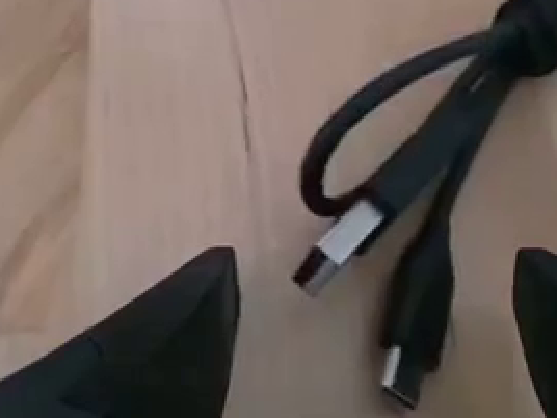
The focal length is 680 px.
The z-distance from the camera to point <420, 165> is 11.7 cm.
Point <267, 73> is more remote from the camera than point <418, 327> by 2.4 cm.
Point <283, 179> has a depth from the camera of 12.5 cm.
